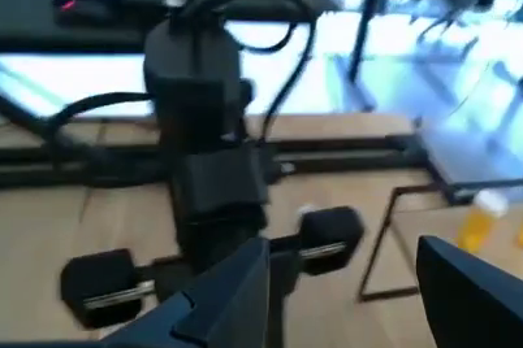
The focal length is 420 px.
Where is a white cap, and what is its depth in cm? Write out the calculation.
Location: (491, 200)
Opposite edges: (476, 194), (507, 209)
Size in the image = √((507 − 476)² + (209 − 194)²) = 34 px
Actual size ≈ 2.9 cm
Distance from the camera = focal length × actual size ÷ size in the image = 420 × 2.9 ÷ 34 = 35.8 cm
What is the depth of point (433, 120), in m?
2.585
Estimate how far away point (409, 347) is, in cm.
47.5
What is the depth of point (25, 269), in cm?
47.9
